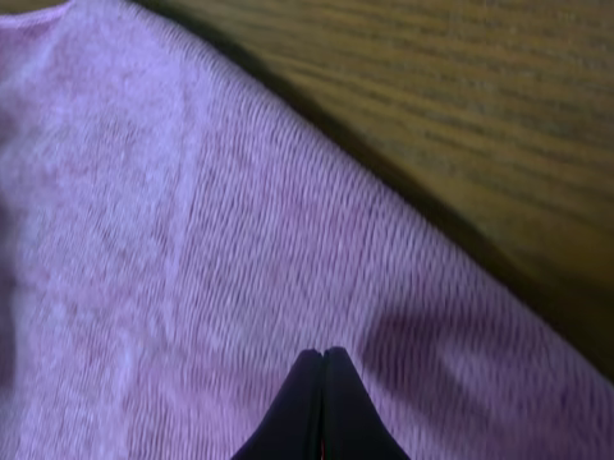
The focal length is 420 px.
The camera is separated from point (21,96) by 20.5 centimeters.
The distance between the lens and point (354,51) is 14.4 centimeters.
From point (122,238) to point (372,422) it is 14.1 centimeters.
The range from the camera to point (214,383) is 14.2 centimeters.
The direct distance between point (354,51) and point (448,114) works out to 4.1 centimeters.
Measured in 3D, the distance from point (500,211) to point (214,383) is 10.7 centimeters.
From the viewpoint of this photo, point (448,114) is 12.8 centimeters away.
